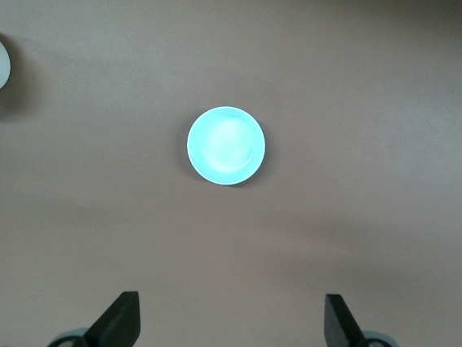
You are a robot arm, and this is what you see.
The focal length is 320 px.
Ignore everything else; how wide is the blue bowl?
[A] 19.7 cm
[B] 7.9 cm
[C] 5.0 cm
[D] 12.5 cm
-> [D]
Quick one: depth of the blue bowl?
[A] 52.4 cm
[B] 32.7 cm
[C] 20.4 cm
-> [A]
